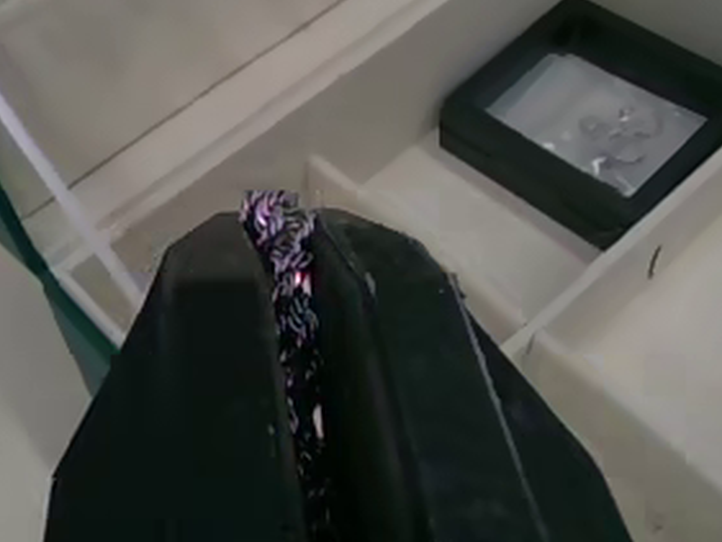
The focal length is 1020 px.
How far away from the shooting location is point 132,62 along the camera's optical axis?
26.4 centimetres

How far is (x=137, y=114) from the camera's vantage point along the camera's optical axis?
0.887ft

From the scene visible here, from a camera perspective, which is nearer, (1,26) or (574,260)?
(1,26)

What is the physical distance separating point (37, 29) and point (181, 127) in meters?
0.056

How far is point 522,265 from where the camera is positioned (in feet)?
1.059

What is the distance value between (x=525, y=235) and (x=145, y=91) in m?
0.129

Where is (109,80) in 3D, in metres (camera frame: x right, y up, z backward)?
(-0.066, 0.050, -0.260)

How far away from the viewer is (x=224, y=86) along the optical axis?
0.955 feet

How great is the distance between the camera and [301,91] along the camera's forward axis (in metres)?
0.292

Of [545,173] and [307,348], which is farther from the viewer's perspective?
[545,173]

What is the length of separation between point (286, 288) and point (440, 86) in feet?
0.820

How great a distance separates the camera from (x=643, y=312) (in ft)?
1.040

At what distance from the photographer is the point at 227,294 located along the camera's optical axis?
0.260ft

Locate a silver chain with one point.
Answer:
(283, 235)

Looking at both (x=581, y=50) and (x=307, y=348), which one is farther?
(x=581, y=50)

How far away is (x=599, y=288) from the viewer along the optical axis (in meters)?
0.293

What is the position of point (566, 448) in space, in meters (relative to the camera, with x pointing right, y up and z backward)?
(0.014, -0.012, -0.074)

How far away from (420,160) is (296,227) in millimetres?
252
